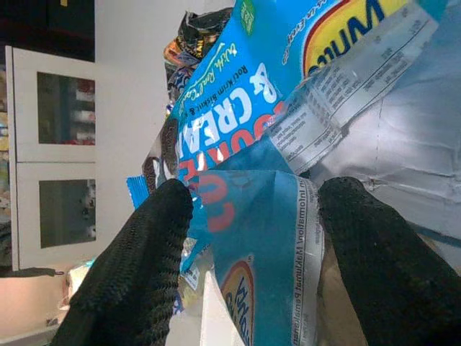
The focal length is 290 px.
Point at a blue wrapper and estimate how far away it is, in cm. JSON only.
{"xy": [245, 181], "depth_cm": 10.6}
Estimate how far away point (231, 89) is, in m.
0.130
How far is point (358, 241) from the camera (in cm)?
7.6
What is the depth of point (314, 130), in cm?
11.9
